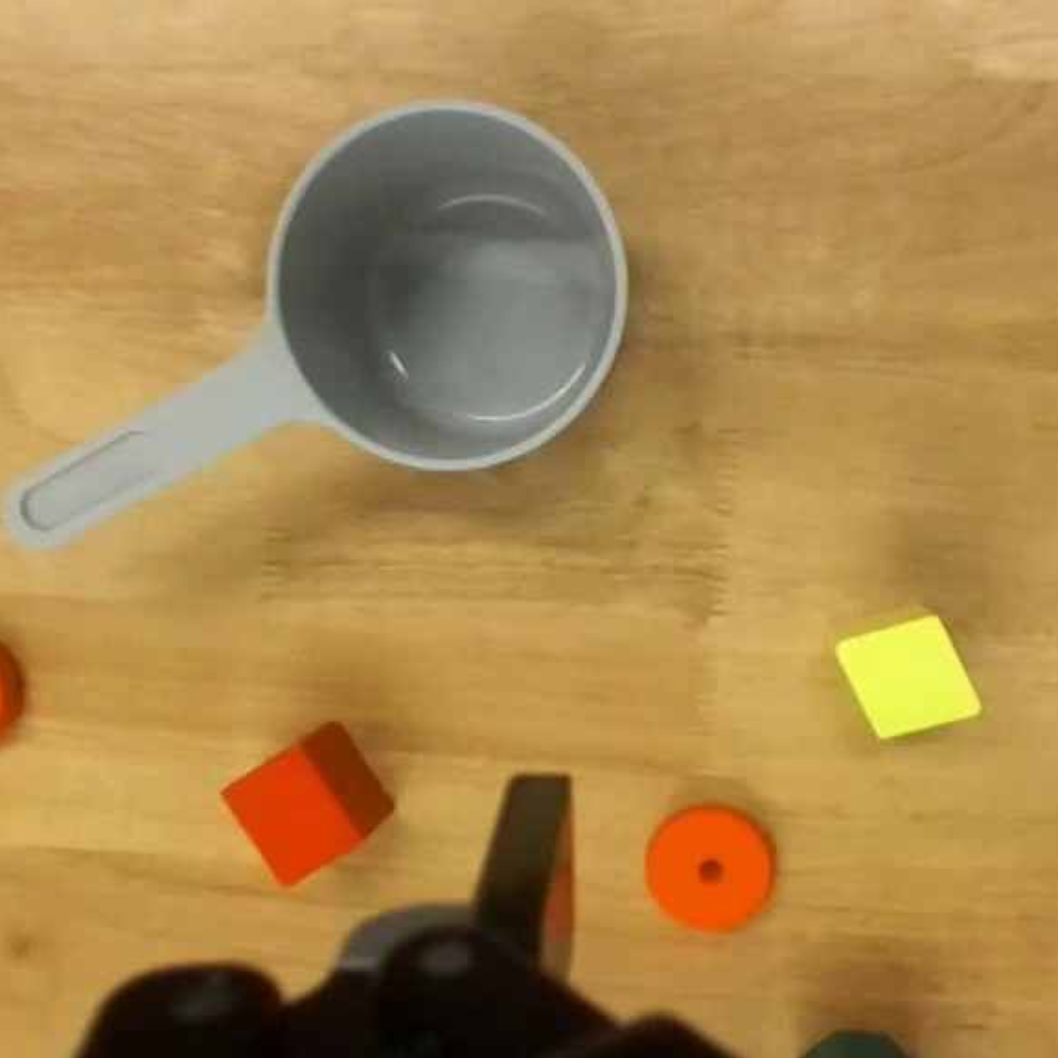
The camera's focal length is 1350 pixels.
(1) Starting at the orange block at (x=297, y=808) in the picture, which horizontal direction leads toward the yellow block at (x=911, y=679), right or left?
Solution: Right.
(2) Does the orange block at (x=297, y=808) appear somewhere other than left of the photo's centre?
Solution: No.
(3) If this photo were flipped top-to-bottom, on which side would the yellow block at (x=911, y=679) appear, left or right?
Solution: Right.
